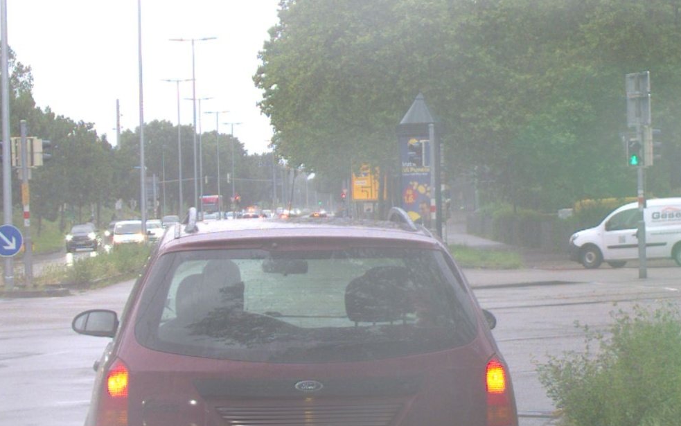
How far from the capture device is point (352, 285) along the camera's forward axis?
8129 millimetres

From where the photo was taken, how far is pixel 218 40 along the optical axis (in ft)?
26.8

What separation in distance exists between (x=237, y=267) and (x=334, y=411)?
23.3 inches

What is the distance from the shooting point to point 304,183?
822 cm

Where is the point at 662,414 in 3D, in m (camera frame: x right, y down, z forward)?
(1.71, 1.06, 12.58)

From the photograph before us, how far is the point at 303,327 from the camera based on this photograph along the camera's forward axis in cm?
818

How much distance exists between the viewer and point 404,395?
823 centimetres

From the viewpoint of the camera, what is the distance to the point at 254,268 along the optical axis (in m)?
8.18

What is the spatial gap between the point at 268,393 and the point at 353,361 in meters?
0.32

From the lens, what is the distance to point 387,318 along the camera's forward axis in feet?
26.9

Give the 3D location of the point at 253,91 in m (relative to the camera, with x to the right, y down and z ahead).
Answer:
(-0.30, -0.42, 8.13)

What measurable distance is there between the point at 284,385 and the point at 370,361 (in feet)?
1.01

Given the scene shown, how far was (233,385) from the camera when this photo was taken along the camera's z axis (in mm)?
8114

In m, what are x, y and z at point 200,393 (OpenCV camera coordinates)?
(-0.48, 0.61, 8.11)

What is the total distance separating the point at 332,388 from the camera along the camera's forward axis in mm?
8131

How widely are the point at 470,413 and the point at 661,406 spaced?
4.63 m
